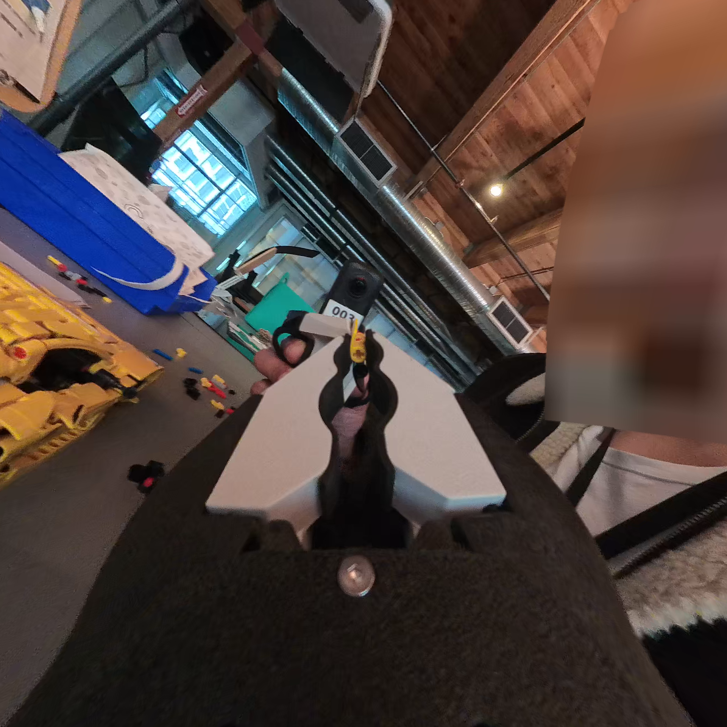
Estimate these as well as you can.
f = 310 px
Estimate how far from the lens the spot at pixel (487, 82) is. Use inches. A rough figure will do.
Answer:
103 inches
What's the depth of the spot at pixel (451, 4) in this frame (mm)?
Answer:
2353 millimeters
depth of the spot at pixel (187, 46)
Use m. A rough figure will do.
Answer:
4.33 meters
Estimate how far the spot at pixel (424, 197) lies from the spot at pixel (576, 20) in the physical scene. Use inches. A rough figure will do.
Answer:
95 inches
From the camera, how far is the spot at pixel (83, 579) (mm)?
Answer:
137 millimeters
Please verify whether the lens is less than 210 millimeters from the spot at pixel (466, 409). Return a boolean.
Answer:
True
